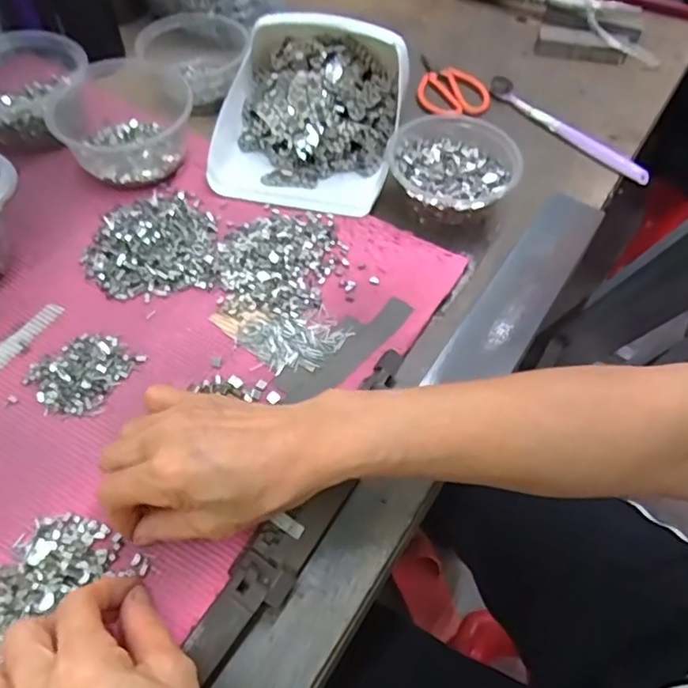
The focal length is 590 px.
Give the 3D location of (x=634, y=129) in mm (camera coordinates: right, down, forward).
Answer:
(285, -211, 581)

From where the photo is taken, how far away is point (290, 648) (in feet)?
1.060

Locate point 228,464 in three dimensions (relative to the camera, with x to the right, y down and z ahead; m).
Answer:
(-0.057, 0.059, 0.291)

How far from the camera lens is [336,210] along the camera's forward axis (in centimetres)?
49.7

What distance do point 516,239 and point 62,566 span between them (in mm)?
397

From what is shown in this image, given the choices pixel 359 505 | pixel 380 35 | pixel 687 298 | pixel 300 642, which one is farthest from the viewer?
pixel 687 298

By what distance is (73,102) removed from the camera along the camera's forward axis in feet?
1.673

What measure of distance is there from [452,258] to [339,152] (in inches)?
5.59

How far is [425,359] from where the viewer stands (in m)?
0.430

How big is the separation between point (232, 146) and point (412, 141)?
159 mm

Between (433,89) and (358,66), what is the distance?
0.112m

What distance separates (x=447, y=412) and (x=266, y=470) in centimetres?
9.9

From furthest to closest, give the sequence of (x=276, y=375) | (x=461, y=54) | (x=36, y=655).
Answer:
(x=461, y=54)
(x=276, y=375)
(x=36, y=655)

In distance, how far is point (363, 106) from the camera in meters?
0.518

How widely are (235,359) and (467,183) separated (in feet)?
0.786

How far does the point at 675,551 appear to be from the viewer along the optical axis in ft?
1.608

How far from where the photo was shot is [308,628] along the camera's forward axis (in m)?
0.329

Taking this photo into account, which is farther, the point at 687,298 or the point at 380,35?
the point at 687,298

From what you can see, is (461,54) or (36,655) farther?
(461,54)

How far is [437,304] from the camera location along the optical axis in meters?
0.446

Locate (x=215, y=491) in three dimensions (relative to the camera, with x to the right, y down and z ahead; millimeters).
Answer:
(-63, 72, 289)

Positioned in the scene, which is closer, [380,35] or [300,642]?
[300,642]

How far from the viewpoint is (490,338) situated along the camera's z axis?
43.4cm
